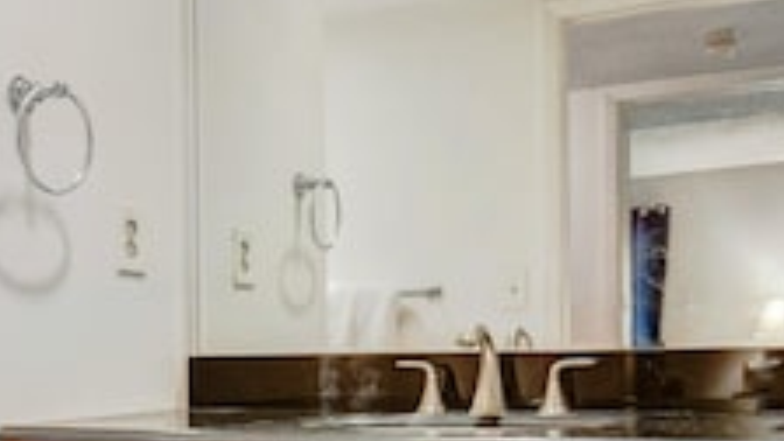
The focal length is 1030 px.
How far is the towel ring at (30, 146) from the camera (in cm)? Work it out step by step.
Edge pixels: (45, 80), (64, 197)
Physical size ≈ 19.2 cm
Apparent size = √((64 - 45)² + (197 - 80)²) = 119 px
Distance from the camera = focal length × physical size / apparent size = 1030 × 19.2 / 119 = 166.2 cm
